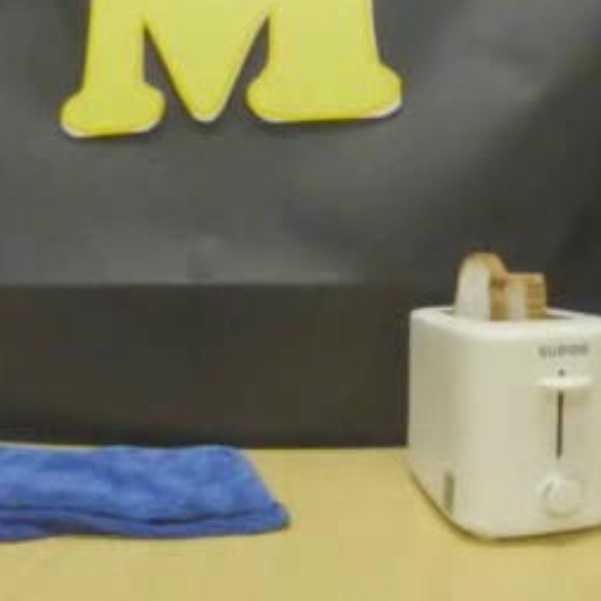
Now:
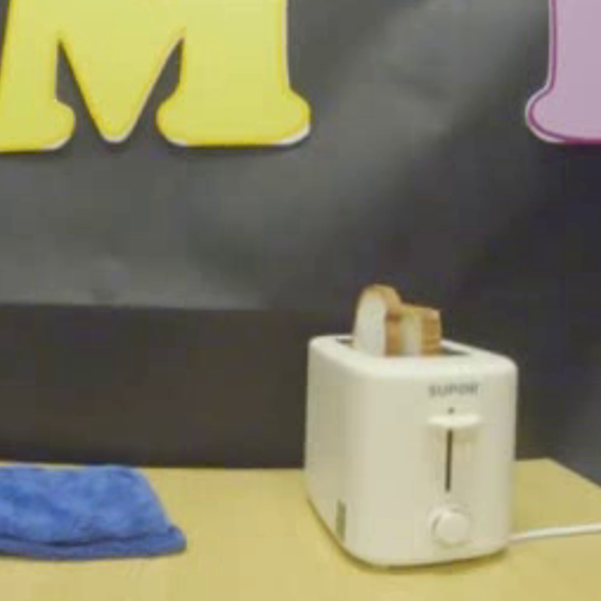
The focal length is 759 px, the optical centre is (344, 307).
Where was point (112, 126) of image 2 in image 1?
[202, 106]
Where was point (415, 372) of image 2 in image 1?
[523, 334]
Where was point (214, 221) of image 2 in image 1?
[310, 196]
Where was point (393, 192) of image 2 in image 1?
[490, 161]
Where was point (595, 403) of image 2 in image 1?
out of view
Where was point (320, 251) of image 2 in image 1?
[419, 223]
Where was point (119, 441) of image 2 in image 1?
[221, 417]
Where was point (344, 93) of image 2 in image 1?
[434, 65]
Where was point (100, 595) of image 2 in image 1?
[200, 571]
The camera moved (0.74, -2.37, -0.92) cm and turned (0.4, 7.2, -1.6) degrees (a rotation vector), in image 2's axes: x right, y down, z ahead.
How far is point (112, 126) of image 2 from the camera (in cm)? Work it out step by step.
In image 1: (202, 106)
Lens distortion: too large to triangulate
Estimated depth ~ 72.9 cm
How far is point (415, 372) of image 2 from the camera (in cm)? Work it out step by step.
In image 1: (523, 334)
Lens distortion: too large to triangulate
Estimated depth ~ 50.1 cm
